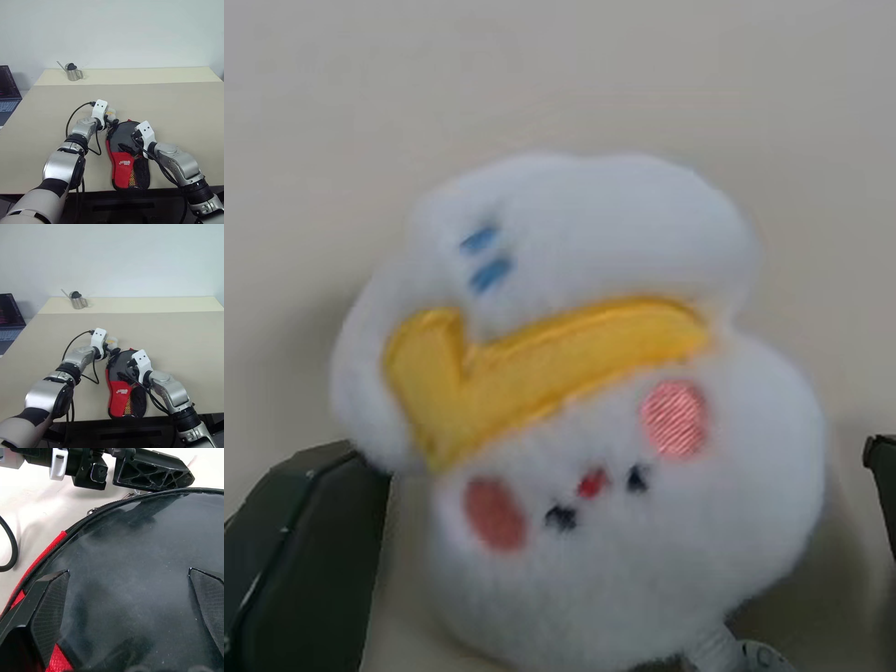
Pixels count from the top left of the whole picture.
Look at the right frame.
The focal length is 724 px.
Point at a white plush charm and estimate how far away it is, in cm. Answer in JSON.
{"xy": [576, 412], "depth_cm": 8.5}
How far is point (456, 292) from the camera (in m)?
0.090
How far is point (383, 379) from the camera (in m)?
0.091
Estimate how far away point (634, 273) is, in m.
0.091
